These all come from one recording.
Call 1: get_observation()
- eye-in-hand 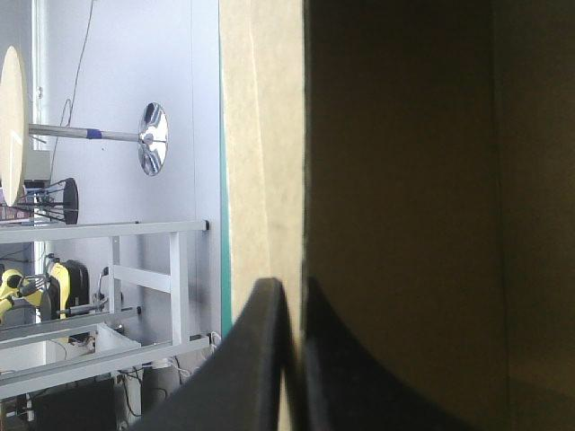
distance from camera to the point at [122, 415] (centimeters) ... 231
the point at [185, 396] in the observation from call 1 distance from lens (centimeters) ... 7
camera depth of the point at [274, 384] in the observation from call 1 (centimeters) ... 8
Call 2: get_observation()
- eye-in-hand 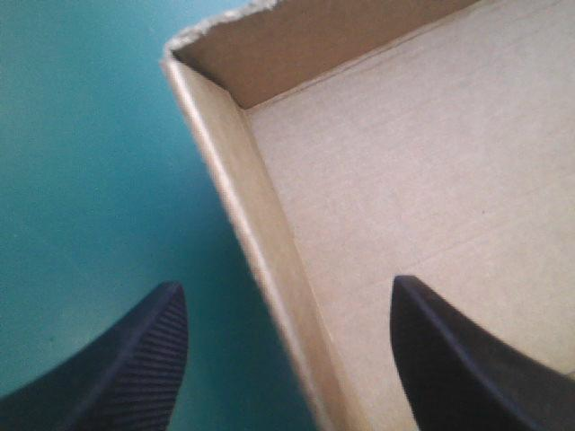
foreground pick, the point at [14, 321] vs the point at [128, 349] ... point at [128, 349]
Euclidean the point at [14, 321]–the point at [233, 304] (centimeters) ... 10
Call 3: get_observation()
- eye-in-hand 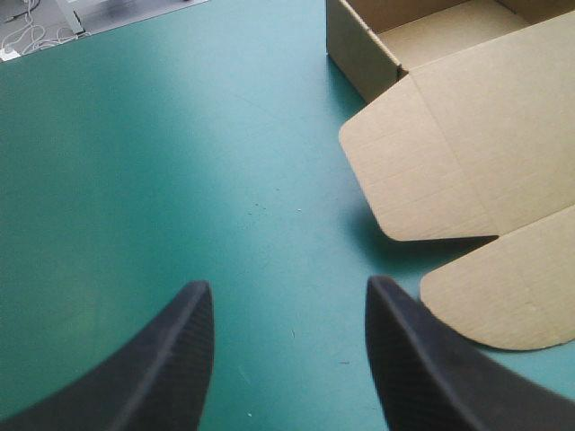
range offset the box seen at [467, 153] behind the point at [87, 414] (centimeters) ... 33
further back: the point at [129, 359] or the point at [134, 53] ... point at [134, 53]
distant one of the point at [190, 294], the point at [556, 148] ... point at [556, 148]
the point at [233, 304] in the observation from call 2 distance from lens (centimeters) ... 21
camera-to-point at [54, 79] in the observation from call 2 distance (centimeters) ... 21
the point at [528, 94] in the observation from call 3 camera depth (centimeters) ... 40
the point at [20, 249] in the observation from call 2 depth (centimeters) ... 21
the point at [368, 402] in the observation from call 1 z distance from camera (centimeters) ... 6
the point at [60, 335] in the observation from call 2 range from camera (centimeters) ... 21
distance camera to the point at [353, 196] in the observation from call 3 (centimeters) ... 47
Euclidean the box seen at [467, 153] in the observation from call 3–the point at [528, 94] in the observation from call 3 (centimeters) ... 8
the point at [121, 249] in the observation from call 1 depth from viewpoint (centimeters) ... 260
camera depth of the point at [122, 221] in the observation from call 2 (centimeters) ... 21
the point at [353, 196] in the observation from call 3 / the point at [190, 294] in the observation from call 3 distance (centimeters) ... 37
